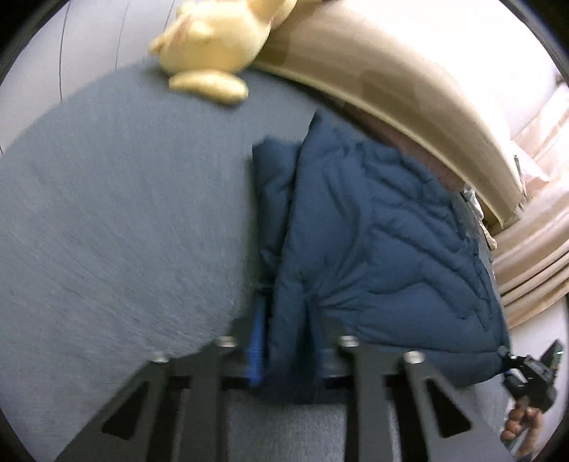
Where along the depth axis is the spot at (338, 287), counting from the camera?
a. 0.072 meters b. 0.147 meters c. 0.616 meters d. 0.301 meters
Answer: b. 0.147 meters
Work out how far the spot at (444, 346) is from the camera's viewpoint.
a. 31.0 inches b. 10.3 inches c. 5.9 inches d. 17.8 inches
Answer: c. 5.9 inches
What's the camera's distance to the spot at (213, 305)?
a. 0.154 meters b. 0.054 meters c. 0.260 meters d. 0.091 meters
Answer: a. 0.154 meters
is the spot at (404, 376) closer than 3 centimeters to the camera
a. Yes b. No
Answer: b. No
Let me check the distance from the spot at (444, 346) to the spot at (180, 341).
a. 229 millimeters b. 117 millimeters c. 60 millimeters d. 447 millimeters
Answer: a. 229 millimeters
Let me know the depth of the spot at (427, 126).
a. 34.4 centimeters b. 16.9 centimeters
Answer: a. 34.4 centimeters
